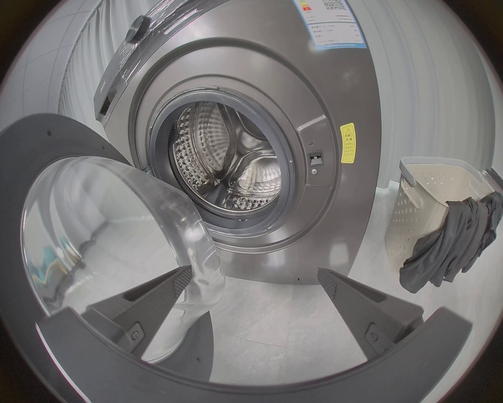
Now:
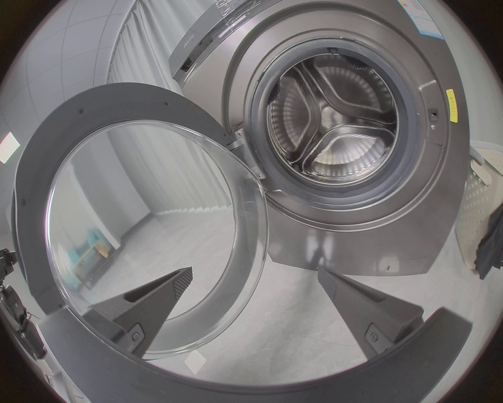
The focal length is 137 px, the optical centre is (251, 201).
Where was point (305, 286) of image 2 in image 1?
[233, 292]
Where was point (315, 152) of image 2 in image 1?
[237, 171]
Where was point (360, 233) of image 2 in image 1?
[259, 255]
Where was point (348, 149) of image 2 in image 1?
[266, 170]
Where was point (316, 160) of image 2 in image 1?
[241, 177]
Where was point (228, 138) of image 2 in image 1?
[140, 179]
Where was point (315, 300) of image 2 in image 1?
[240, 304]
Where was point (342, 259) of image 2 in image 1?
[256, 271]
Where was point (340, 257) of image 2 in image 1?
[254, 270]
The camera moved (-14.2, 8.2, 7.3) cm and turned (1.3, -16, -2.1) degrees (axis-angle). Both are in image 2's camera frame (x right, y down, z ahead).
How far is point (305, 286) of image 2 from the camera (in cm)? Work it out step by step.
Match in image 1: (233, 292)
Lens distortion: too large to triangulate
Estimated depth ≈ 42.7 cm
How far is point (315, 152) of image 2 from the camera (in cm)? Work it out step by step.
Match in image 1: (237, 171)
Lens distortion: too large to triangulate
Estimated depth ≈ 49.0 cm
